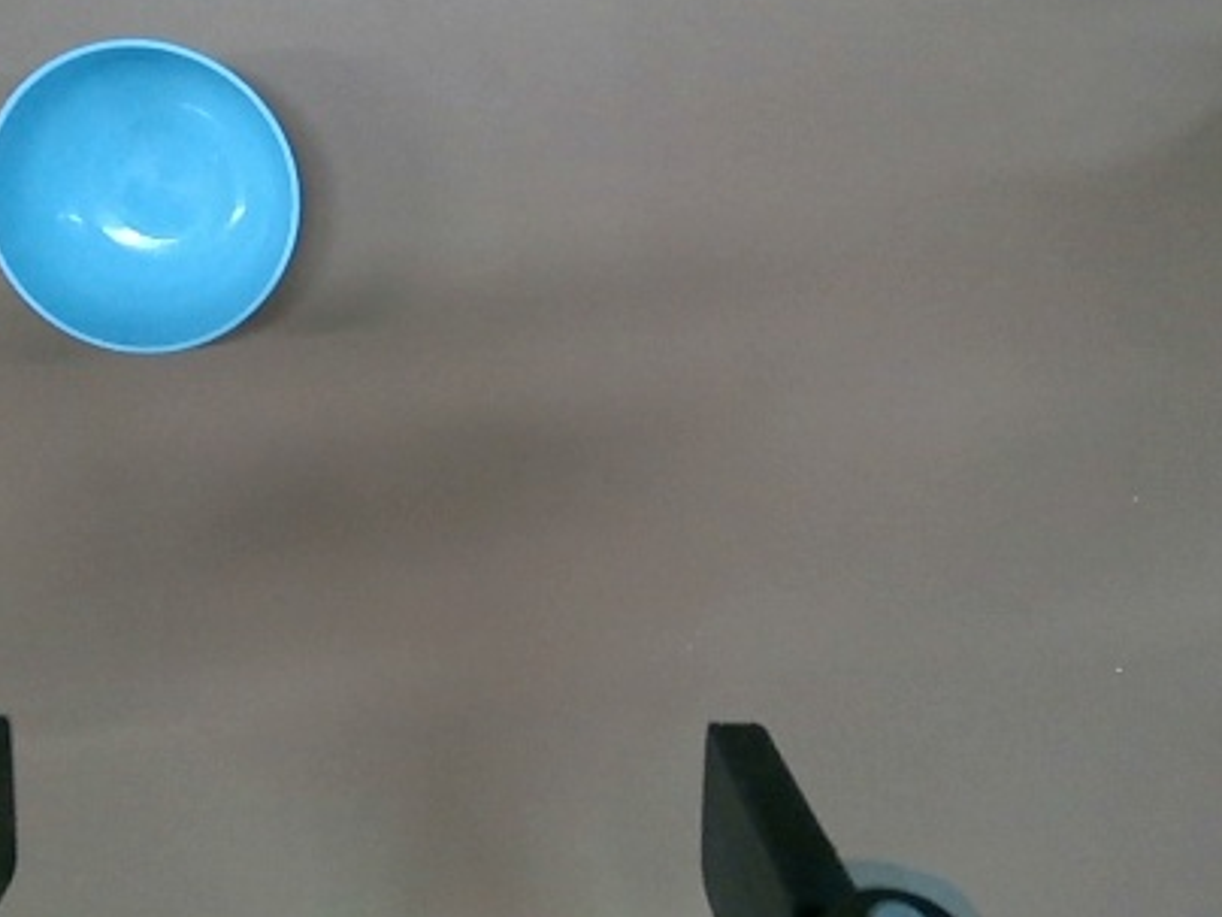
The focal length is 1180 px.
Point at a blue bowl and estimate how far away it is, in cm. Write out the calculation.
Location: (137, 177)
Endpoints: (140, 40), (140, 352)
Size in the image = 352 - 40 = 312 px
Physical size ≈ 13.4 cm
Depth = focal length * physical size / size in the image = 1180 * 13.4 / 312 = 50.7 cm
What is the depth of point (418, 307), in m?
0.567
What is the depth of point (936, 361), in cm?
58.2
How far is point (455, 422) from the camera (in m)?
0.581
